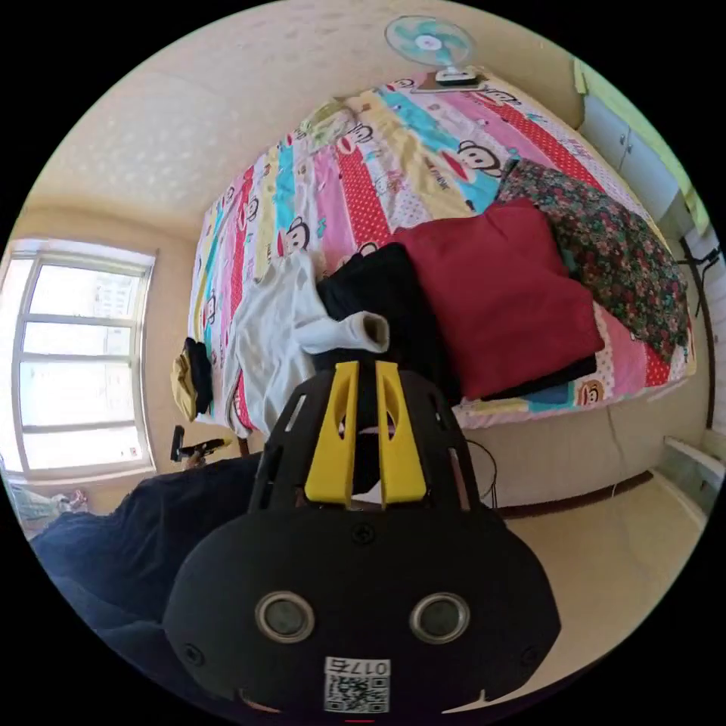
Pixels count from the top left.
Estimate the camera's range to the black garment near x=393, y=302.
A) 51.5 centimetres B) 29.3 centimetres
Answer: B) 29.3 centimetres
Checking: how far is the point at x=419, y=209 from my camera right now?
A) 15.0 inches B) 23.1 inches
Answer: A) 15.0 inches
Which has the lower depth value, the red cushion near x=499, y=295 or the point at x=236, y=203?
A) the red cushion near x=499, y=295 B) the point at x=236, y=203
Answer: A) the red cushion near x=499, y=295
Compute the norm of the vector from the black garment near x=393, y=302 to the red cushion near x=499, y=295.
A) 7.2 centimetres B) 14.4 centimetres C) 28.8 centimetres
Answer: B) 14.4 centimetres
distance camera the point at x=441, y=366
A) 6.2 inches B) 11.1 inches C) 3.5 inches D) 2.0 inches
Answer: B) 11.1 inches
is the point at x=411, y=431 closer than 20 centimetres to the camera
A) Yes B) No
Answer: A) Yes
